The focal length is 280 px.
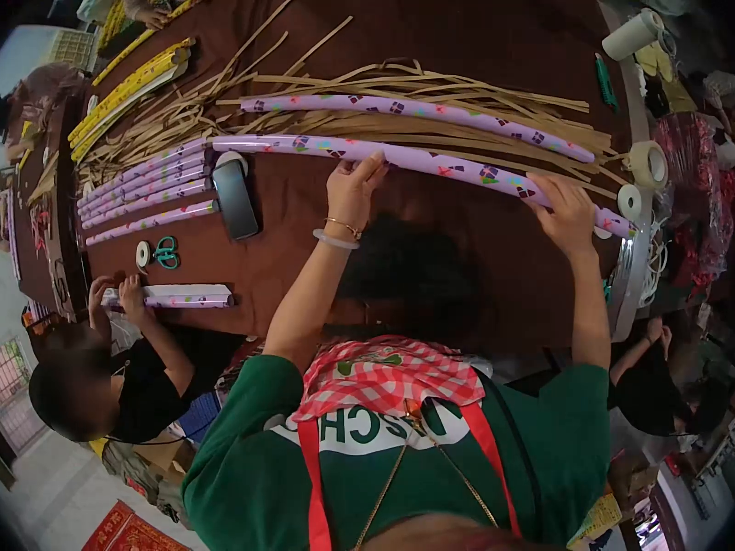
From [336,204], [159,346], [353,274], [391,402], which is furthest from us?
[159,346]

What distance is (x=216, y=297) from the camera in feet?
1.948

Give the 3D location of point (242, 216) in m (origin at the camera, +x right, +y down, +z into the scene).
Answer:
(-0.263, -0.126, 0.544)

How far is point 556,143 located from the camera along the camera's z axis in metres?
0.396

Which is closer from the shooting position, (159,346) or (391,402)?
(391,402)

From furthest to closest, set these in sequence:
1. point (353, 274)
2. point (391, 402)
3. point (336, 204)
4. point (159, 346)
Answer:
point (159, 346), point (353, 274), point (336, 204), point (391, 402)

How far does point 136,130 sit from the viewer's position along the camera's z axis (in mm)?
512

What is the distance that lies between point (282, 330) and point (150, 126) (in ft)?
2.239

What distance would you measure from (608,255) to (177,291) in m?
1.205

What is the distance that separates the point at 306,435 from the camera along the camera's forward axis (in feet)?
0.692

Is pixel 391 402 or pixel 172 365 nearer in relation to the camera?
pixel 391 402

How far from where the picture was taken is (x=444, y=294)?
0.578 metres

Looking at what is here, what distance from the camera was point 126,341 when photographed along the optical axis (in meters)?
1.804

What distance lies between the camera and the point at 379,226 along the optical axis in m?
0.521

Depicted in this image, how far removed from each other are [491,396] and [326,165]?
0.468m

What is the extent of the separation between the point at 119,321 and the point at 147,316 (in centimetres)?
227.1

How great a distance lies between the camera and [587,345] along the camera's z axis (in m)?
0.314

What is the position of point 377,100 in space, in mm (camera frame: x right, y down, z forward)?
(18, -305, 423)

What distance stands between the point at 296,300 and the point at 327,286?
0.151 feet

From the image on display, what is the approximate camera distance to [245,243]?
57.2 centimetres

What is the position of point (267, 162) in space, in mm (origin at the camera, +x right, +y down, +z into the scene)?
(-205, -233, 520)

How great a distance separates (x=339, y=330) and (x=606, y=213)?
1.795ft

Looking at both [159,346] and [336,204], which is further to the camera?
[159,346]
